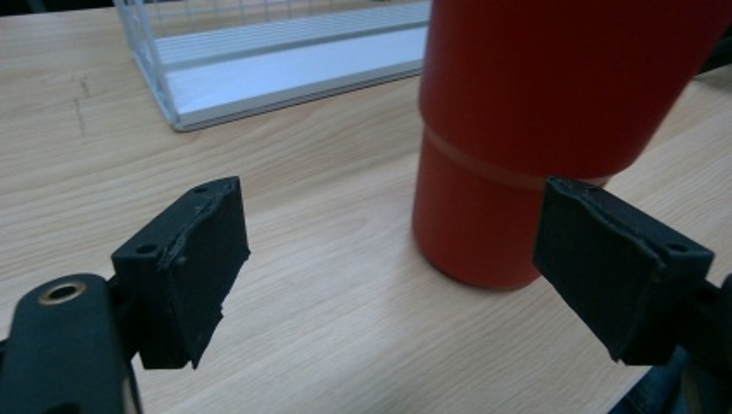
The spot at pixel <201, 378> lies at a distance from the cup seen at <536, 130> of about 14.4 centimeters.
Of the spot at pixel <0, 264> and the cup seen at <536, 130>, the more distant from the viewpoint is the spot at pixel <0, 264>.
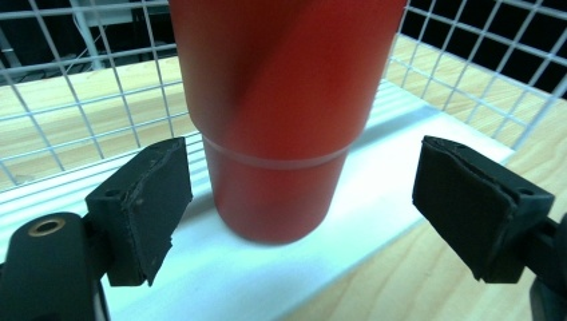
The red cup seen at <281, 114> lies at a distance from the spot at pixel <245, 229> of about 8.2 centimeters.
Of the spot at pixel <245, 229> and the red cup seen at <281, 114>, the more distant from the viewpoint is the spot at pixel <245, 229>.
